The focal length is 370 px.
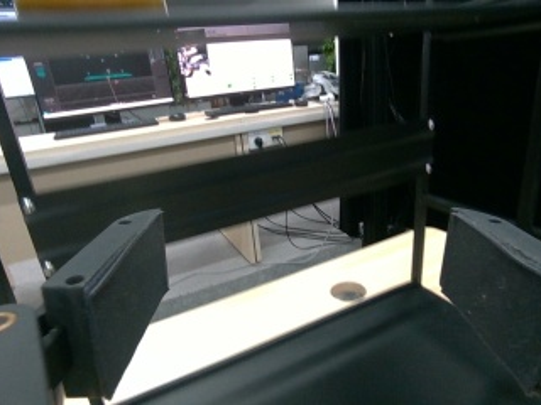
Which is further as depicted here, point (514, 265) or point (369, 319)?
point (369, 319)

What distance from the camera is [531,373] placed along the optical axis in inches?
2.75

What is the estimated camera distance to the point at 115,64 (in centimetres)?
170.6

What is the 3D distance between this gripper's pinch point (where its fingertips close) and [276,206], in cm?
18.3

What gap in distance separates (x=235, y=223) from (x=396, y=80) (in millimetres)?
1254

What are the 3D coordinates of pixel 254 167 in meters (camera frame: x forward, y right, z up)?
(0.276, -0.012, 0.026)

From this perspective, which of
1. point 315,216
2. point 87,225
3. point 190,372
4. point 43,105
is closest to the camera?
point 87,225

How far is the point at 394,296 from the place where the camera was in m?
0.44

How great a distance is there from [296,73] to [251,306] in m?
1.81

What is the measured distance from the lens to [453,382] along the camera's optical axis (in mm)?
320

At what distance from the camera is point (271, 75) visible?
195.9 cm

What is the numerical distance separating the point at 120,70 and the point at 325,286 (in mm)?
1627

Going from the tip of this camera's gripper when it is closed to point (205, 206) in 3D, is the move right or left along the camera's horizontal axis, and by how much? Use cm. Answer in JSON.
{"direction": "left", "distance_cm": 5.9}

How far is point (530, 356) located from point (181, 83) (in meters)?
1.97

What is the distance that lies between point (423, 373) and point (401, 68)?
1210 millimetres

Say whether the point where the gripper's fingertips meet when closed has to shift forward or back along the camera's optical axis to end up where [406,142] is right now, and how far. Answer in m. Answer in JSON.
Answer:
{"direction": "forward", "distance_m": 0.228}

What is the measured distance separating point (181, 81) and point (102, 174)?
0.73 metres

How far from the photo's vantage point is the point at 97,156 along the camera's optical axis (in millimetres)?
1337

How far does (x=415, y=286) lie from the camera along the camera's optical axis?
17.75 inches

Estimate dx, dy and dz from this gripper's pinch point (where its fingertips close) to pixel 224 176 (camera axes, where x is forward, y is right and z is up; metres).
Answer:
(0.154, -0.045, 0.026)

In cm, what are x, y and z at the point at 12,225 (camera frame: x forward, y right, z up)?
(129.0, -90.8, -8.1)

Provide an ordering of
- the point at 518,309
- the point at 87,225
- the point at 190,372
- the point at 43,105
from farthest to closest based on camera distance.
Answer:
the point at 43,105 → the point at 190,372 → the point at 87,225 → the point at 518,309

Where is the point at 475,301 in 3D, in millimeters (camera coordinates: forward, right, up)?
(87, 49, -24)

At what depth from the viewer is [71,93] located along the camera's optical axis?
1.62m

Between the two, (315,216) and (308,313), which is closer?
(308,313)

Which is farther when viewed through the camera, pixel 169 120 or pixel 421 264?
pixel 169 120

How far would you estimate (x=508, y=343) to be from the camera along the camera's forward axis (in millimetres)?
77
